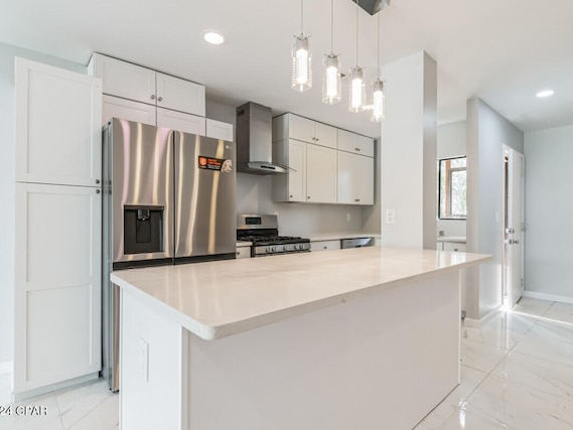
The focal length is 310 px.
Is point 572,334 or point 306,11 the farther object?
point 572,334

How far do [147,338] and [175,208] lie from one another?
1468mm

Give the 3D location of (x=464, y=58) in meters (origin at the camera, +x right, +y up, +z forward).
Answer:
(1.42, 1.24, 2.43)

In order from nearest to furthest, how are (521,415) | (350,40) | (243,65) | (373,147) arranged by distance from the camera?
(521,415)
(350,40)
(243,65)
(373,147)

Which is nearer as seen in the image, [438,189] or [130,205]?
[130,205]

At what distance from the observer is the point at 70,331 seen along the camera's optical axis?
2205 millimetres

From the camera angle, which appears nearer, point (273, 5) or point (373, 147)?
point (273, 5)

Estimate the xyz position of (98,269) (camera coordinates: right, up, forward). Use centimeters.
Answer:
(-135, -39, 230)

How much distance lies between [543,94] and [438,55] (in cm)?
159

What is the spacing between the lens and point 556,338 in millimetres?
2950

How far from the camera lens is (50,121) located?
2.16 meters

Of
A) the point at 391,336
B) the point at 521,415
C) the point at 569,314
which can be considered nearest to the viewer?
the point at 391,336

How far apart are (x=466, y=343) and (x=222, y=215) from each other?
254 cm

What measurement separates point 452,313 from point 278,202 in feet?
8.39

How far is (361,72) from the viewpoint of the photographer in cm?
167

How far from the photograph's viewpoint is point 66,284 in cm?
219

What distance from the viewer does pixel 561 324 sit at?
334cm

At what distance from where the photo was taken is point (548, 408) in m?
1.87

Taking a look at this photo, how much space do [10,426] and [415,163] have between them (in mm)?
3027

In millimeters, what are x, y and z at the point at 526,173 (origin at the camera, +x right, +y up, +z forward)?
(3557, 610, 4511)

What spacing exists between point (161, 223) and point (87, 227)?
499mm

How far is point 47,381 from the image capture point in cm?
211

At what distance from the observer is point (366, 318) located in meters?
1.39
